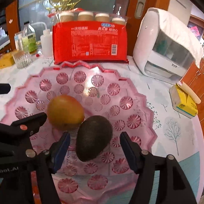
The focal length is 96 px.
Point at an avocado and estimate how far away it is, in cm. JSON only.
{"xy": [93, 138], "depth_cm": 13.2}
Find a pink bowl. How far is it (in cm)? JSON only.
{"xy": [133, 97], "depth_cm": 18.2}
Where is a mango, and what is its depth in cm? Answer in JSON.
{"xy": [65, 112], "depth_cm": 14.4}
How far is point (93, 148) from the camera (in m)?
0.131
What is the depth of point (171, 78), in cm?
32.8
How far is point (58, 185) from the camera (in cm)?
9.1
